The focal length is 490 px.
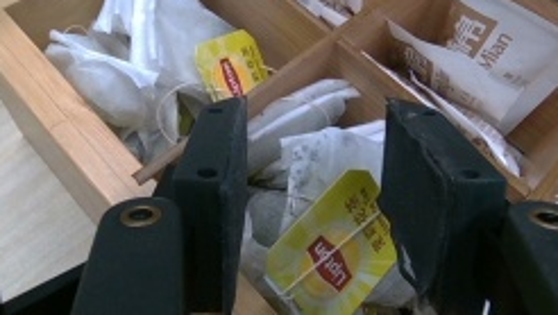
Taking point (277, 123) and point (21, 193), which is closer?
point (277, 123)

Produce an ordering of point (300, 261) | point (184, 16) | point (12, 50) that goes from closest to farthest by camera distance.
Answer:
point (300, 261), point (12, 50), point (184, 16)

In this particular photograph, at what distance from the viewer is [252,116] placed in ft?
0.453

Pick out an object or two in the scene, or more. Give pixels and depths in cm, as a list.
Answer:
- yellow-tagged white tea bag [330, 257]: 11.0 cm

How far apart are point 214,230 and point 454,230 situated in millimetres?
36

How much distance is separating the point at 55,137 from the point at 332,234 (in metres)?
0.072

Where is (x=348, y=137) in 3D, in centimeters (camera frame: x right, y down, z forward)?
(1.9, -0.6, 13.5)

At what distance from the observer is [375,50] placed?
16.6cm

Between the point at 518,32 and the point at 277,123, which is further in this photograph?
the point at 518,32

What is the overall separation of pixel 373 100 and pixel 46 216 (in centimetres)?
12.9

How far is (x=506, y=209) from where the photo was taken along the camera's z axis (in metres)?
0.073

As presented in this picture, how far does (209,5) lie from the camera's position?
0.180 metres

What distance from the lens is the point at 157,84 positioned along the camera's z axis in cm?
13.2

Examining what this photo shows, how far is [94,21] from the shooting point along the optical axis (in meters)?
0.158

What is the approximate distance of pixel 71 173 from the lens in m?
0.141

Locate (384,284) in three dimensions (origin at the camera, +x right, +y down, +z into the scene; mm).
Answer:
(25, 30, 121)

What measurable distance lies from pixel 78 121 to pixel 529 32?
0.482ft

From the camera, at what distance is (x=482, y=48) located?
0.178 m
